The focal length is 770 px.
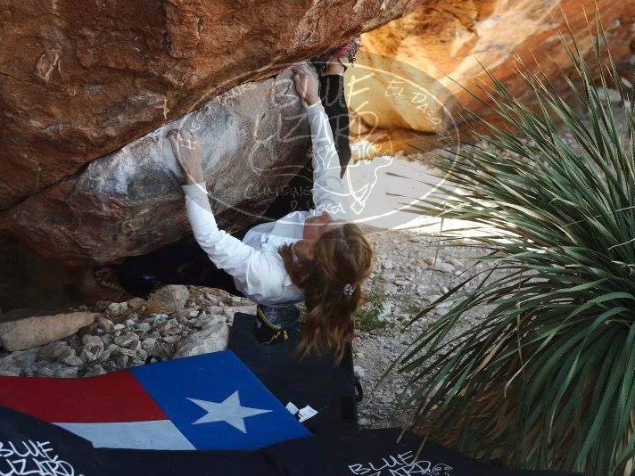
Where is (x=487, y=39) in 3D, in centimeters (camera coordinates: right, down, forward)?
(95, -111, 431)

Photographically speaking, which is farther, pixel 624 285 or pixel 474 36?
pixel 474 36

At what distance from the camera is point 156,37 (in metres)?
2.25

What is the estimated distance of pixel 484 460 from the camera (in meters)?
2.39

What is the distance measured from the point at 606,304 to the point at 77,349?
2234 mm

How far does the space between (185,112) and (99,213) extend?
1.60 feet

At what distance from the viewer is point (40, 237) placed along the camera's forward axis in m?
2.92

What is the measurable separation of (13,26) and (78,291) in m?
1.60

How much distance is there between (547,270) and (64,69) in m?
1.56

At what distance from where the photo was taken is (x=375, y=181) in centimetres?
300

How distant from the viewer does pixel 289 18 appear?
90.3 inches

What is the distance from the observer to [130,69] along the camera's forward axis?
234cm

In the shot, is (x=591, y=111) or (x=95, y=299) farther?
(x=95, y=299)

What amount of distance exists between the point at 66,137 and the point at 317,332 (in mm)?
1187

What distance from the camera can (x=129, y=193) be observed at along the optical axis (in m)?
2.72

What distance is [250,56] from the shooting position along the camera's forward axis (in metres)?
2.42

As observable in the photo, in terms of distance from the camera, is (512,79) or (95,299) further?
(512,79)

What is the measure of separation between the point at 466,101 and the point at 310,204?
6.77 ft

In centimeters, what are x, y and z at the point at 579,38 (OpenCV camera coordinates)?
(163, -124, 479)

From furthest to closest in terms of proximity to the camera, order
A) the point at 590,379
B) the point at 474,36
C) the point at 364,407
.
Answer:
the point at 474,36
the point at 364,407
the point at 590,379

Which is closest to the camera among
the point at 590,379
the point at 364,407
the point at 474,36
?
the point at 590,379

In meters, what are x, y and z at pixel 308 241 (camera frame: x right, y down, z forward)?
(-0.03, 0.01, 2.77)

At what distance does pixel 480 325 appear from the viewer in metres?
2.46
